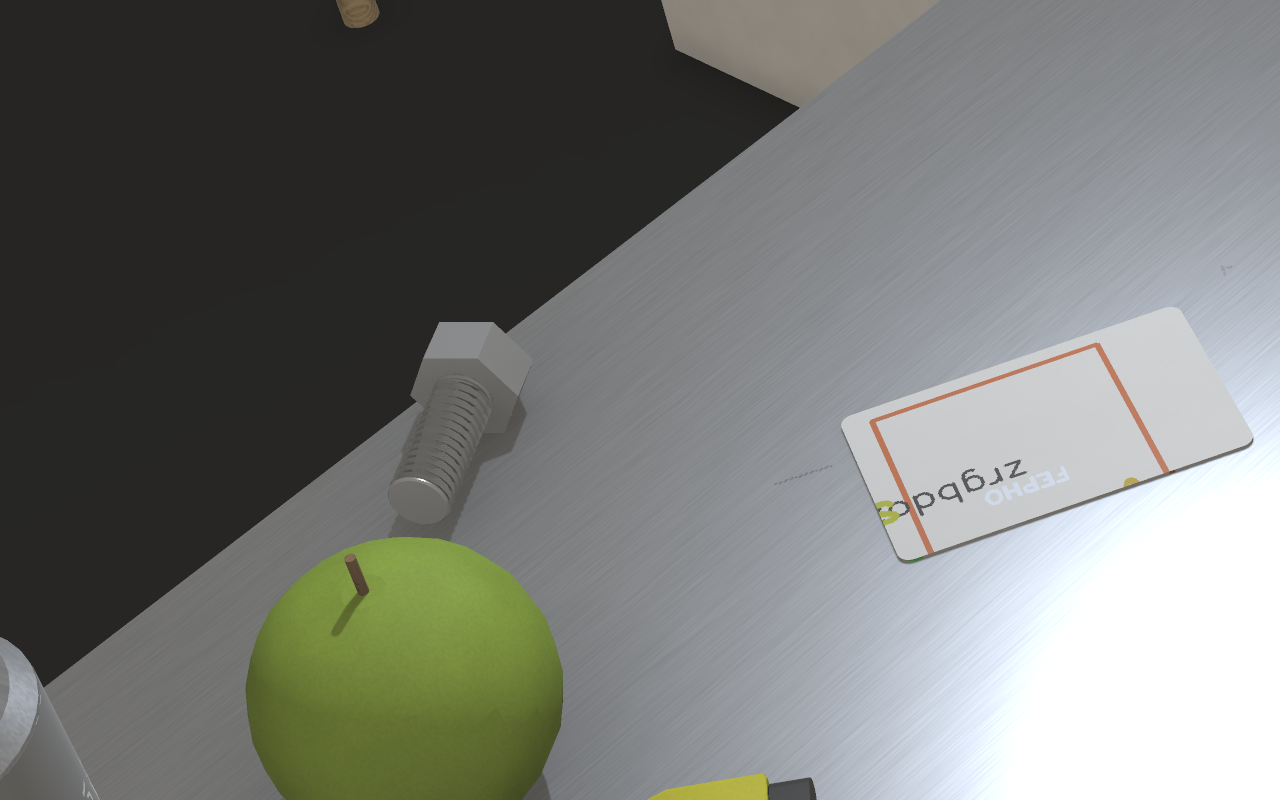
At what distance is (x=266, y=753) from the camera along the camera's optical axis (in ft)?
2.464

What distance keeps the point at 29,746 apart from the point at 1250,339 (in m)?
0.329

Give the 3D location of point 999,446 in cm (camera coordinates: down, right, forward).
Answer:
(1.1, 8.4, 82.5)

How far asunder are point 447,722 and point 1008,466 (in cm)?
16.0

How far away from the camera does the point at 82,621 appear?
2.231m

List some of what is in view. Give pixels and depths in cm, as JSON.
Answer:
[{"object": "card", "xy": [1043, 433], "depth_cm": 82.5}]

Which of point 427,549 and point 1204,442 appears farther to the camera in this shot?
point 1204,442

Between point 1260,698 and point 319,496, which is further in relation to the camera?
point 319,496

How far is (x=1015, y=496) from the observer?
81.1cm

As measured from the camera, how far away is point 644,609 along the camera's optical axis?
0.814 meters

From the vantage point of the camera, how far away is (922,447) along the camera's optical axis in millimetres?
831

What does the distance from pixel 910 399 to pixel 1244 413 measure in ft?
0.264

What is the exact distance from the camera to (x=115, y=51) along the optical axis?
2.713 meters

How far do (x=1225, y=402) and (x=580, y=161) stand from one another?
1.666 meters

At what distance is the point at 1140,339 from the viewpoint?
841 mm

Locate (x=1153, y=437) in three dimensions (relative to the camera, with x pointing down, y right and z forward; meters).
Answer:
(0.009, 0.118, 0.815)

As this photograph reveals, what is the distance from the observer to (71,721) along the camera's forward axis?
32.76 inches
